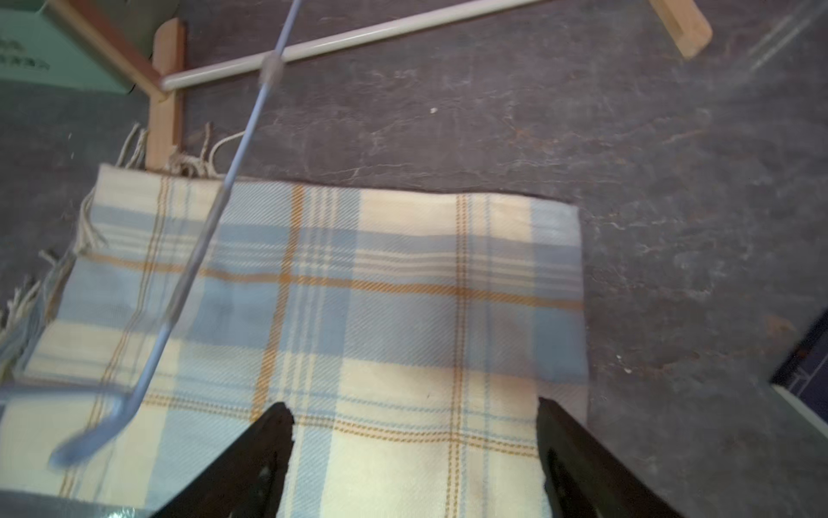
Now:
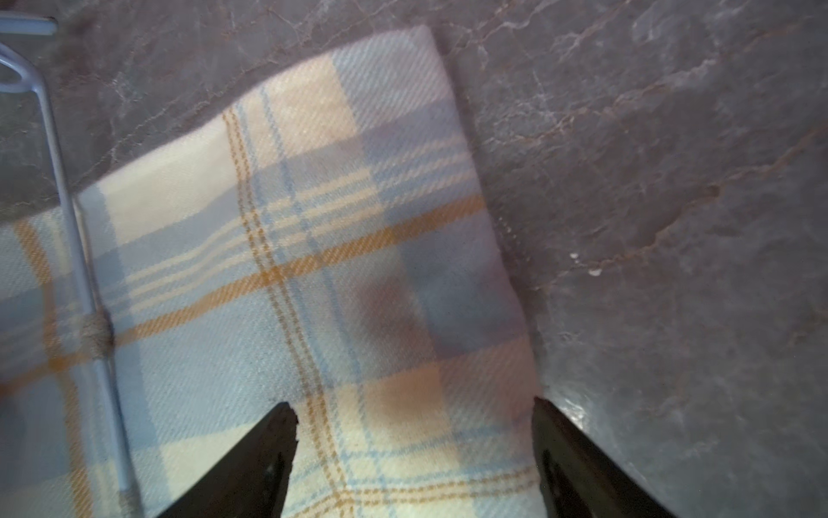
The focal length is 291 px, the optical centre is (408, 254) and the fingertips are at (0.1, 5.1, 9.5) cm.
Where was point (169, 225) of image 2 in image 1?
[397, 234]
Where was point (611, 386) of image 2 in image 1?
[621, 437]
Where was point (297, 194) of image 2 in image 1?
[492, 256]
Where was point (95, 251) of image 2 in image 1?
[339, 224]
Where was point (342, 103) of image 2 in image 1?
[527, 224]
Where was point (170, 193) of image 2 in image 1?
[405, 217]
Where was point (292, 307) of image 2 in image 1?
[465, 313]
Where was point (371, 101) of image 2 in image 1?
[541, 230]
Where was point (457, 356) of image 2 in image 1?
[547, 381]
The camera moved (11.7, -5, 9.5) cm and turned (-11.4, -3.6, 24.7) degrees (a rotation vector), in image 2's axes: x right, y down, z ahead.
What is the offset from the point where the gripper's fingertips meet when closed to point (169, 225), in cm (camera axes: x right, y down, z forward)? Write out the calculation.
Same point in image 1: (397, 234)
Lens distortion: small
With the camera's turn undone = (397, 234) rotated by (11.4, 3.6, -24.7) degrees = (395, 179)
Parallax in x = 395 - 169 = 226 px
Pixels from centre = 395 - 408 = -13 px
Depth = (focal length * move right - pixels from centre * move ahead) / parallax = (291 * 11.7 - (-13) * 9.5) / 226 = (3404.7 - (-123.5)) / 226 = 3528.2 / 226 = 15.6 cm
Right of the camera: about -12.9 cm
Down from the camera: about -1.4 cm
From the fingertips = (right, down, depth) - fingertips = (-12.9, -1.4, 15.6) - (0.1, 5.1, 9.5) = (-13.0, -6.5, 6.1) cm
Between the fingers? no
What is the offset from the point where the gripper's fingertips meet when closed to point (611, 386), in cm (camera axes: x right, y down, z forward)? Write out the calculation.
Same point in image 1: (621, 437)
Lens distortion: small, but non-square pixels can throw off triangulation
Depth: about 12.6 cm
Right of the camera: about 8.8 cm
Down from the camera: about 5.3 cm
From the fingertips = (right, down, depth) - fingertips = (8.8, 5.3, 12.6) - (0.1, 5.1, 9.5) = (8.7, 0.2, 3.1) cm
Between the fingers? no
